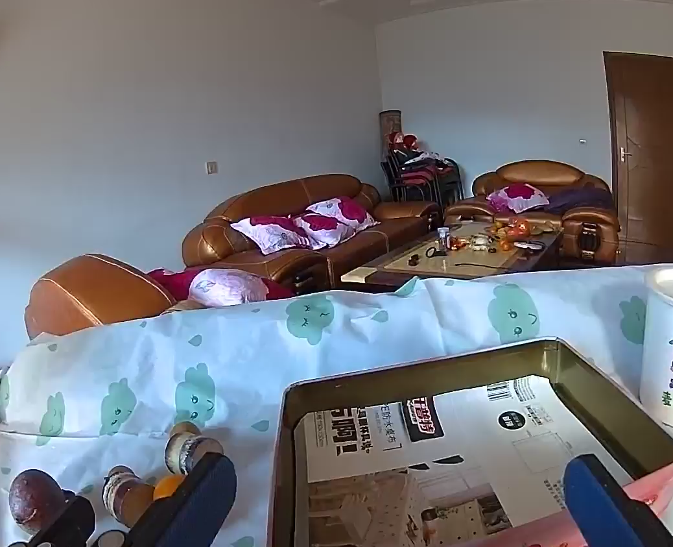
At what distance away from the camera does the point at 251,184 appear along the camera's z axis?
3.15m

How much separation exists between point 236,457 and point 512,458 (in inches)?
7.51

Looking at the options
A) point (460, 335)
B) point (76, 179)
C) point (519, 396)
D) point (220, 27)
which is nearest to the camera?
point (519, 396)

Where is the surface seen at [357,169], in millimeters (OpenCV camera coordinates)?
(202, -1125, 4212)

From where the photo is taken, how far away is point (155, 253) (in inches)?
98.88

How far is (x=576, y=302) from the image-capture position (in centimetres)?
30.4

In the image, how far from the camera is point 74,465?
26.5cm

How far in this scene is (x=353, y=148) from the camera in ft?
13.65

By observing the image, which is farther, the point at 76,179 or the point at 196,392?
the point at 76,179

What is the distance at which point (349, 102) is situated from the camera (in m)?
4.06

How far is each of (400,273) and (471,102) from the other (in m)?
3.21

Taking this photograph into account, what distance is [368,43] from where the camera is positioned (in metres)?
4.24

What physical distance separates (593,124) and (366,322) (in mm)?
4269

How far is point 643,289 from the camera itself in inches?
11.85

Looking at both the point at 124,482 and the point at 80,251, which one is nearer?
the point at 124,482

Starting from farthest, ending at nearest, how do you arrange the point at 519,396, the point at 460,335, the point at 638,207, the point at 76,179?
the point at 638,207 → the point at 76,179 → the point at 460,335 → the point at 519,396

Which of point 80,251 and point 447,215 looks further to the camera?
point 447,215

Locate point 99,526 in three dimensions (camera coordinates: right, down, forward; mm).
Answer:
(-174, 160, 199)

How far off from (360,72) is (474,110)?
1.35 meters

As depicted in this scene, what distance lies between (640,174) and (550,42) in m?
1.70

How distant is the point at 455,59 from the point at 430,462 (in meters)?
4.67

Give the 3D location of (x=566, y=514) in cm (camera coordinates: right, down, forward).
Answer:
(8.7, 9.1, 11.4)

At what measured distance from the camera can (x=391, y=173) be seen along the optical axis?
4242 mm
